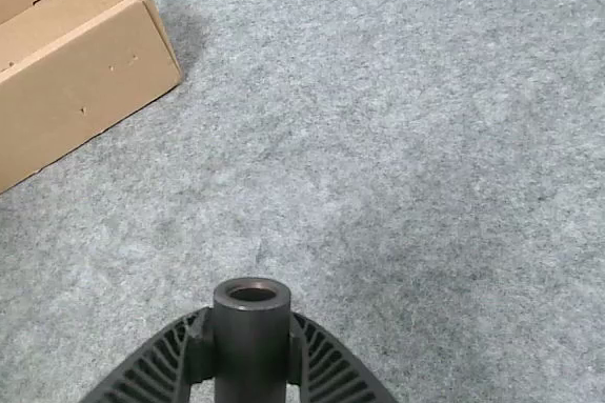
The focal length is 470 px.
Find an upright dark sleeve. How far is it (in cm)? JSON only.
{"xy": [249, 361], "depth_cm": 12.1}
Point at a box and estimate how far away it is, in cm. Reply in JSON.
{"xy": [38, 98], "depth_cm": 28.9}
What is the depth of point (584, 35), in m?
0.284
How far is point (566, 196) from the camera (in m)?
0.242
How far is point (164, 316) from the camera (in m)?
0.258
